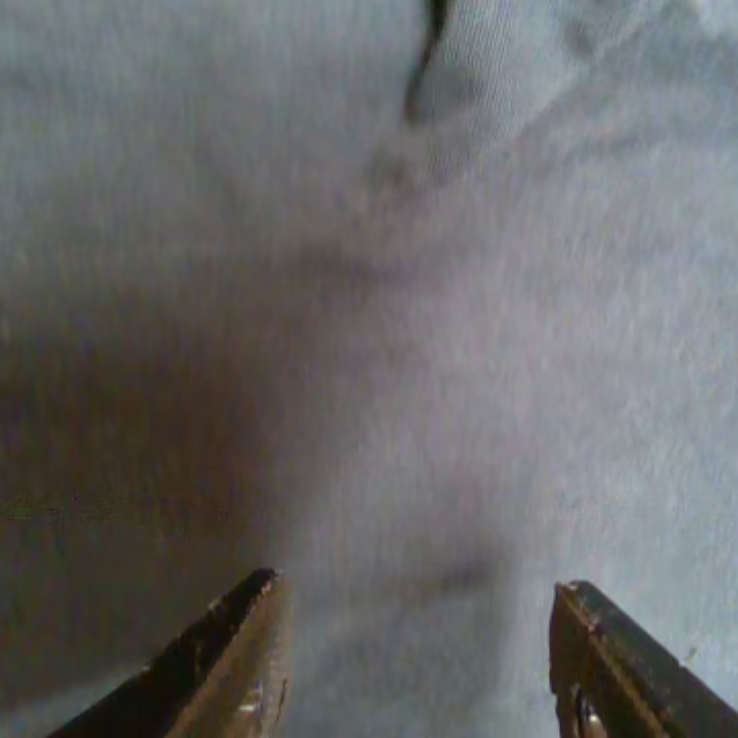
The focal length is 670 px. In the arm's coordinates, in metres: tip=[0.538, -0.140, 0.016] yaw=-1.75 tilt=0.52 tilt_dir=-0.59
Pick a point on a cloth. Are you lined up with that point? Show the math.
Cloth: at (454, 304)
Going straight down, the gripper lands at: (393, 566)
Error right in the image ≈ 0.010 m
Error up in the image ≈ 0.046 m
Image right, in the arm's axes = (cos(yaw), sin(yaw)) = (cos(-1.75), sin(-1.75)) = (-0.178, -0.984)
Image up, in the arm's axes = (-sin(yaw), cos(yaw)) = (0.984, -0.178)
Move = error right · image right + error up · image up = 0.010 · (-0.178, -0.984) + 0.046 · (0.984, -0.178) = (0.043, -0.018) m
Goal = tip + move = (0.538, -0.140) + (0.043, -0.018) = (0.581, -0.158) m
Distance to move = √(0.043² + (-0.018)²) = 0.047 m
Lined up (within 0.02 m)? 0.047 ≥ 0.02, so no
